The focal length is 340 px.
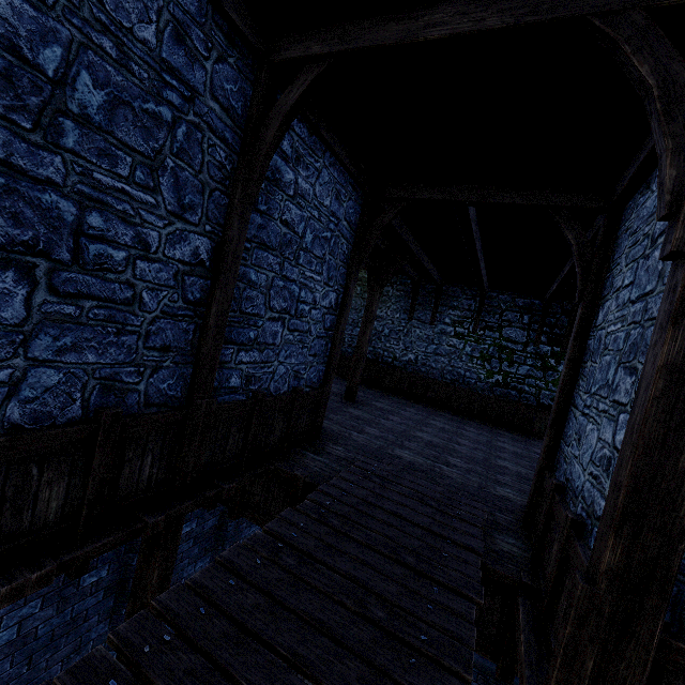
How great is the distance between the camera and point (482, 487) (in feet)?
20.6

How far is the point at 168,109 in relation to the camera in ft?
9.45

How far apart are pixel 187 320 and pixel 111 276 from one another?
2.82 feet

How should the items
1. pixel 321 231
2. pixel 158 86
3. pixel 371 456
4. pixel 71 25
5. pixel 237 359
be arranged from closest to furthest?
1. pixel 71 25
2. pixel 158 86
3. pixel 237 359
4. pixel 321 231
5. pixel 371 456

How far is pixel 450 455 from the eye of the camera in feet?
25.5

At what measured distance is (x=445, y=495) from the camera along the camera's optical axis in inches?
201

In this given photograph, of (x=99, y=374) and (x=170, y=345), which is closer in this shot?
(x=99, y=374)

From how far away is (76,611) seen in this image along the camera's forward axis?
439 centimetres

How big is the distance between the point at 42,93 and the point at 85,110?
243 mm

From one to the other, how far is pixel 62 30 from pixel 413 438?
27.6 feet

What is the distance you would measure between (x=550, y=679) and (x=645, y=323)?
2749mm

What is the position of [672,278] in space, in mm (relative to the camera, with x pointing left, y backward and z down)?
(-2096, -2174, -404)

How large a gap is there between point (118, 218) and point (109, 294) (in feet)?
2.01

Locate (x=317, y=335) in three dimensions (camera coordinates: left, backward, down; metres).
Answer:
(0.44, -6.01, -0.12)

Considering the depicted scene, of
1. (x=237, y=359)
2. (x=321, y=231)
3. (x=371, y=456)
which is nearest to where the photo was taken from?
(x=237, y=359)

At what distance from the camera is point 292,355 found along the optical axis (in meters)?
5.46

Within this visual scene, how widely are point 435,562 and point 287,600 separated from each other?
1.64 m

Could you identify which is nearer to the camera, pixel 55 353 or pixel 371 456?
pixel 55 353

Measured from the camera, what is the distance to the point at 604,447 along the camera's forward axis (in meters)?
3.15

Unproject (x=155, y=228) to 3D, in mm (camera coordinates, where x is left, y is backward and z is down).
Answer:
(1644, -3016, -1004)

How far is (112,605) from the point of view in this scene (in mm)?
4867

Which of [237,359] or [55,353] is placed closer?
[55,353]

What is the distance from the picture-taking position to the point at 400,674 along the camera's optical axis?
2203 millimetres
